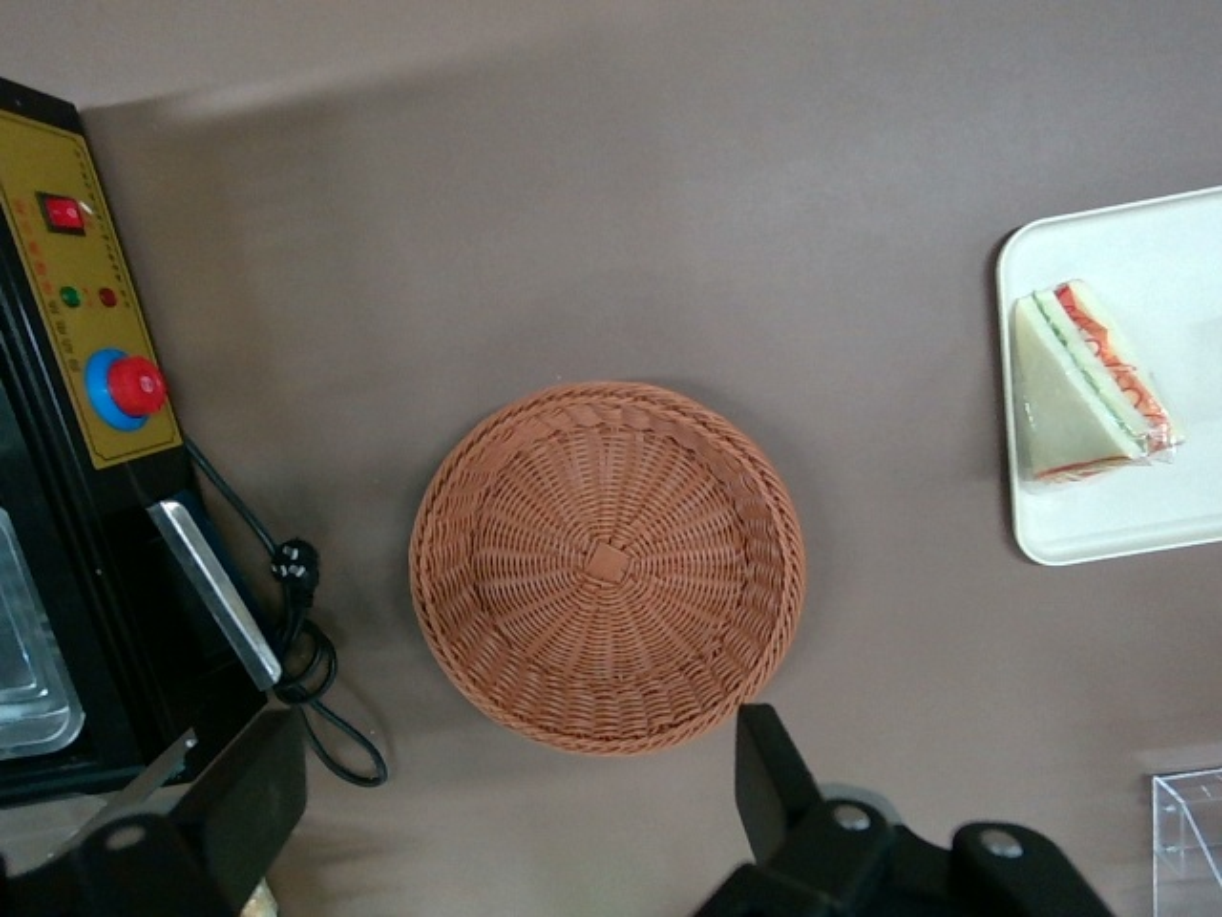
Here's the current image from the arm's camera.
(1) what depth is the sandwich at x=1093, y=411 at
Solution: Approximately 489mm.
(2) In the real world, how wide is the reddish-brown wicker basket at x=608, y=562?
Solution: Approximately 290mm.
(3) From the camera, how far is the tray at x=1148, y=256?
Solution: Approximately 538mm.
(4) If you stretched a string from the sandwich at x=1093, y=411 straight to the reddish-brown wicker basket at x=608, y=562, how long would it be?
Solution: Approximately 356mm.
